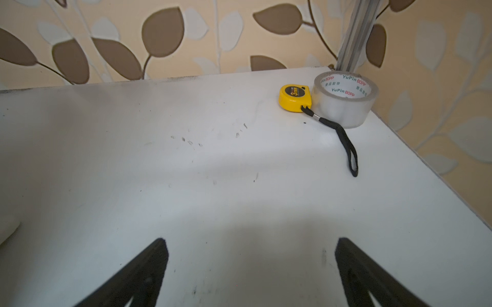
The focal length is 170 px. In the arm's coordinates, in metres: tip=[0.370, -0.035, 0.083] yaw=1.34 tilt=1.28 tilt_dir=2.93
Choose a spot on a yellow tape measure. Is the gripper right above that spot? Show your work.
Yellow tape measure: at (294, 97)
Where the gripper would land: (253, 281)
Error right in the image ≈ 0.069 m
Error up in the image ≈ 0.231 m
Image right, in the arm's axes = (cos(yaw), sin(yaw)) = (cos(1.34), sin(1.34)) = (0.229, 0.973)
Image up, in the arm's axes = (-sin(yaw), cos(yaw)) = (-0.973, 0.229)
Move = error right × image right + error up × image up = 0.069 × (0.229, 0.973) + 0.231 × (-0.973, 0.229) = (-0.209, 0.120) m
Target = tip + move = (0.370, -0.035) + (-0.209, 0.120) = (0.161, 0.085) m
Length of the move = √((-0.209)² + 0.120²) = 0.241 m
Lined up (within 0.02 m)? 0.241 ≥ 0.02, so no
